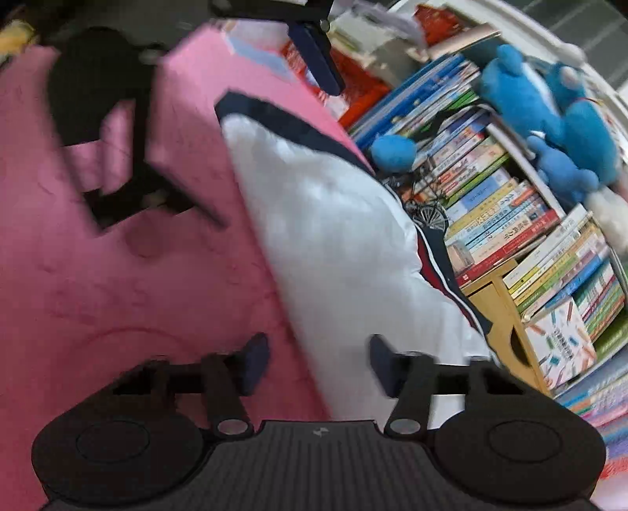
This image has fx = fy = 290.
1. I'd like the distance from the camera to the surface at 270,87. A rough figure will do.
42 centimetres
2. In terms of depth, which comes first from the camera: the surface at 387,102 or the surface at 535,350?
the surface at 535,350
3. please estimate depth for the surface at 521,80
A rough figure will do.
32 centimetres
